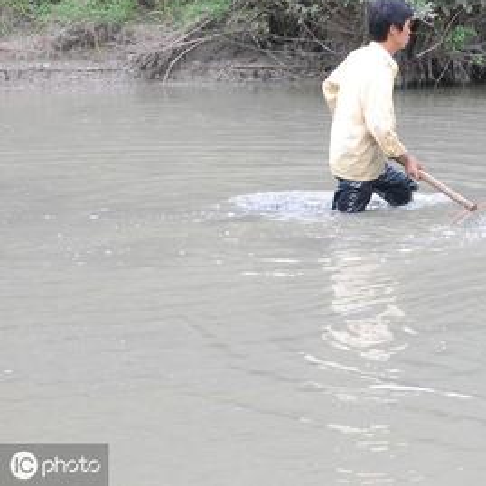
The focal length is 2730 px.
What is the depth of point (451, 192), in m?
14.36
